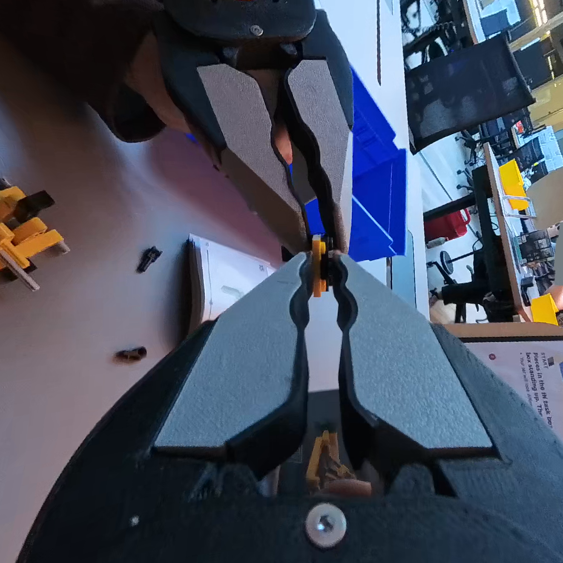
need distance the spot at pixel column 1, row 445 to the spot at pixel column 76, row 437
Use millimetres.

Just about 35 mm.

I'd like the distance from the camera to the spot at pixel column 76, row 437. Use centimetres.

23.2 cm or so.

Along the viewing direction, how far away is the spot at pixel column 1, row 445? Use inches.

The depth is 8.2 in.

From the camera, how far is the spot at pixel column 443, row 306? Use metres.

I'd estimate 2.607 m.

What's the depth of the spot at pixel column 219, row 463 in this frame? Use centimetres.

Somewhere near 6.3 cm.

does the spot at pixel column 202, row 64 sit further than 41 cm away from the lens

No.

